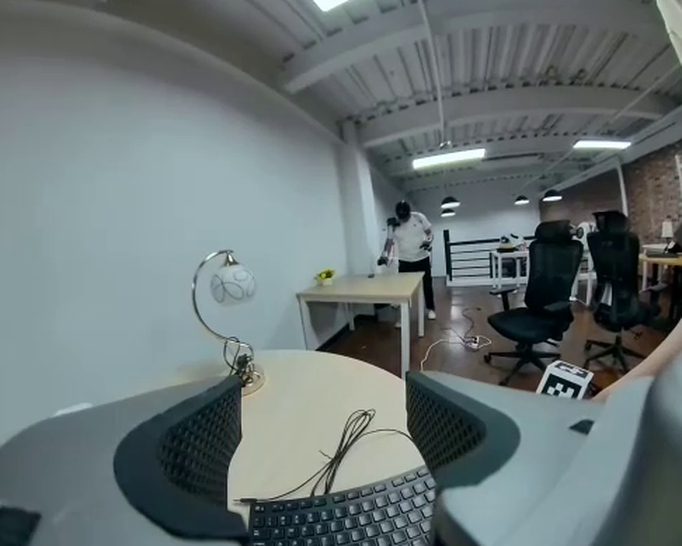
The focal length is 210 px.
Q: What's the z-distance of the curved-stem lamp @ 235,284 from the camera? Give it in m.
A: 0.53 m
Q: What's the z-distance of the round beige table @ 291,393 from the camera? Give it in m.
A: 0.53 m
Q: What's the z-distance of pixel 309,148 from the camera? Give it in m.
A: 2.12 m
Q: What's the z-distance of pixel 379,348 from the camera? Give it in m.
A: 2.34 m
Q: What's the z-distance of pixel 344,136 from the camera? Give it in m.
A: 2.73 m
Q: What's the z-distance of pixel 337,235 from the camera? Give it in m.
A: 2.73 m
